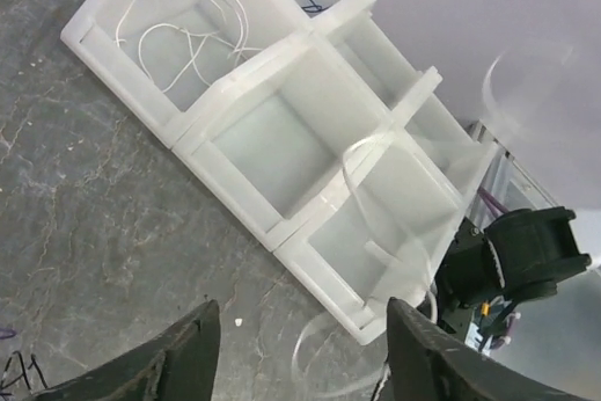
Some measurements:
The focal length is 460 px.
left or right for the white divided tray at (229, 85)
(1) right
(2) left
(2) left
